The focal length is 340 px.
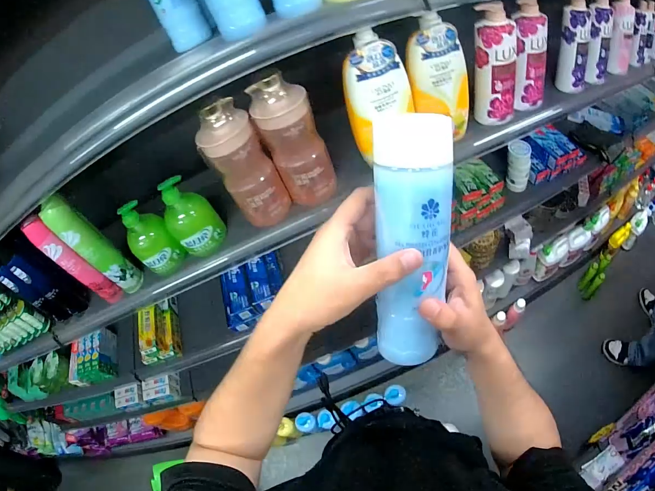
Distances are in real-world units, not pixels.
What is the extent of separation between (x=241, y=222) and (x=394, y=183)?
17.75 inches

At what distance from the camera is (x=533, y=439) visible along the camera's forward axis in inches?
11.56

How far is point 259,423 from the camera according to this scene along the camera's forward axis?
30.4cm

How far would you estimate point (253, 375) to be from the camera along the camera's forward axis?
0.918ft

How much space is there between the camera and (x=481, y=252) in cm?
93.8

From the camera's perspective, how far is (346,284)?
0.24 meters

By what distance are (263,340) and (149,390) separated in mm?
1018

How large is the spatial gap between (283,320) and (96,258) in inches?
16.28

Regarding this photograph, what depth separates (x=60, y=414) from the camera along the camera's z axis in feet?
3.12

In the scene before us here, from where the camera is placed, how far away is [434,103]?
1.572 ft

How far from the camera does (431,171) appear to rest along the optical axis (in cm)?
22.3

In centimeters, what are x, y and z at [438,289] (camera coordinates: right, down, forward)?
(8.7, 3.5, 25.7)

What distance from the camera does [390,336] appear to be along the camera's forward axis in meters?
0.28

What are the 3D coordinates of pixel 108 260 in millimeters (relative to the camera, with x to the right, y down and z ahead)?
(-379, 32, 496)

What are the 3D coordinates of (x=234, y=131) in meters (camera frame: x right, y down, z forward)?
(-0.121, -0.147, 0.412)

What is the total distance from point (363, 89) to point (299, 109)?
3.67 inches
